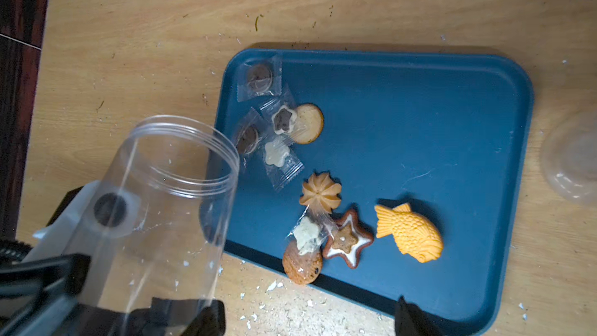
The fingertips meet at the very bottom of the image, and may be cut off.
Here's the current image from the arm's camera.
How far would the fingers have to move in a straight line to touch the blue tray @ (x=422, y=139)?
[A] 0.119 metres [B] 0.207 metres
B
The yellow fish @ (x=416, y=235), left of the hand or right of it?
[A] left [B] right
B
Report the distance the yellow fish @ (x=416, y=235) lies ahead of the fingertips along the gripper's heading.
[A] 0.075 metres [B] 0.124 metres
B
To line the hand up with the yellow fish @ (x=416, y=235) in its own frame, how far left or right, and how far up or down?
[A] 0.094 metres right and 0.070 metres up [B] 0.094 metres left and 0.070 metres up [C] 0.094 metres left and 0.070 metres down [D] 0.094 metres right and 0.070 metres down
D
